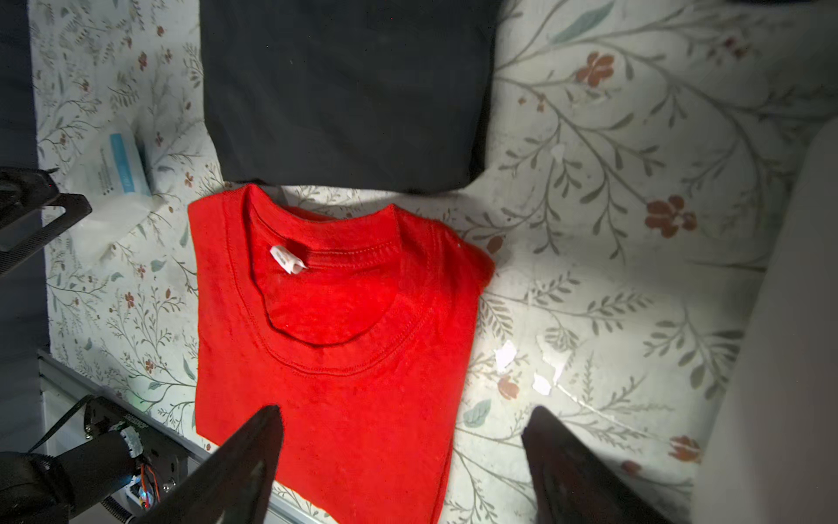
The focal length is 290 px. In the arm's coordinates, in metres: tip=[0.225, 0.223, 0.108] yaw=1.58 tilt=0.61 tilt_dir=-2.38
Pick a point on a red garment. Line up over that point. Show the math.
Red garment: pixel (345, 343)
Where the gripper would land: (463, 343)
Gap right in the image ≈ -0.085 m
Gap up in the image ≈ -0.012 m
Image right, in the arm's axes = (cos(yaw), sin(yaw)) = (cos(1.58), sin(1.58)) = (-0.009, 1.000)
Image up, in the arm's axes = (-sin(yaw), cos(yaw)) = (-1.000, -0.009)
Move = gap right * image right + gap up * image up = -0.085 * (-0.009, 1.000) + (-0.012) * (-1.000, -0.009) = (0.013, -0.085) m
Target = tip + move = (0.225, 0.223) + (0.013, -0.085) = (0.238, 0.138) m
Distance to move = sqrt(0.013^2 + (-0.085)^2) = 0.086 m
Lined up already (within 0.02 m)? 0.086 >= 0.02, so no
